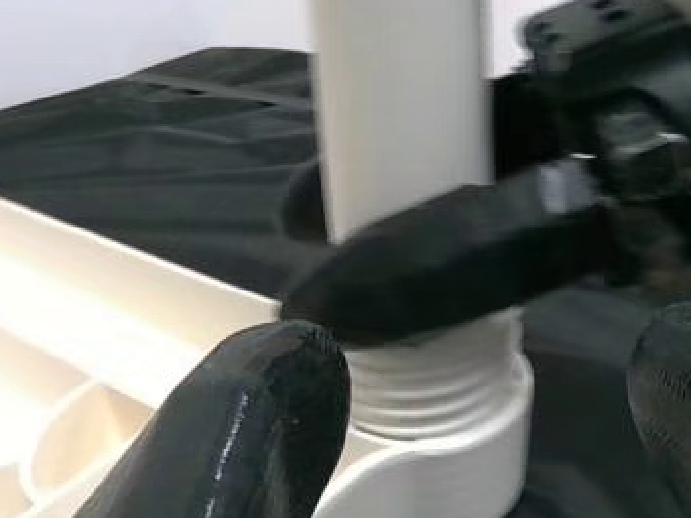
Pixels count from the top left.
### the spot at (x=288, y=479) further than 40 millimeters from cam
yes

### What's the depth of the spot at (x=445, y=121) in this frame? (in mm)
Depth: 160 millimeters.

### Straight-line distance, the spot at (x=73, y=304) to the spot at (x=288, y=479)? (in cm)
Close to 21.6 centimeters.

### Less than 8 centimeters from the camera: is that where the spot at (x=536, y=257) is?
no

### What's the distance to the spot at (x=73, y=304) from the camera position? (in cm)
Roughly 27.7 centimeters.

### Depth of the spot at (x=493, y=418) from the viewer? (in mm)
Estimated at 189 millimeters.

